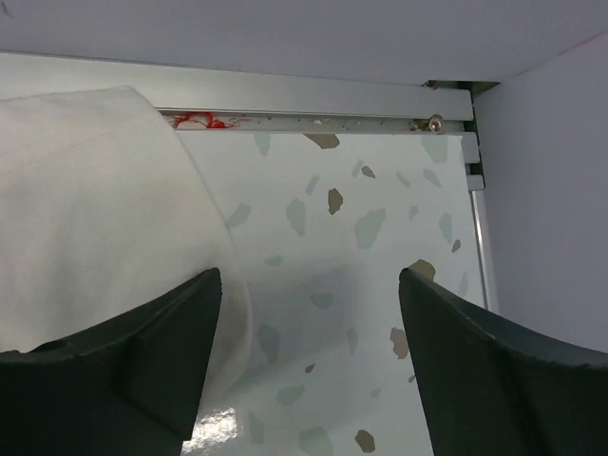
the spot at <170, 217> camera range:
5.8 inches.
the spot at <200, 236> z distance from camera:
6.0 inches.
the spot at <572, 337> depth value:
9.2 inches.
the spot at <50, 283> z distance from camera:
5.1 inches.
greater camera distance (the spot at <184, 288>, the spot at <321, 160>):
The spot at <321, 160>.
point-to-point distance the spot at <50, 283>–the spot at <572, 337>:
11.1 inches.
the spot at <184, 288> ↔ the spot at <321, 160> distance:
3.7 inches.
